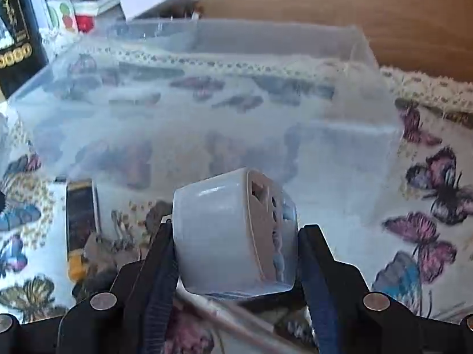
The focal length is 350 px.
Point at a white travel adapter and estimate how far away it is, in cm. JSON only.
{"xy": [234, 223], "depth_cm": 9.8}
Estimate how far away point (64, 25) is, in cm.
37.8
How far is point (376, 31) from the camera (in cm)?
39.4
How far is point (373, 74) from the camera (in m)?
0.224
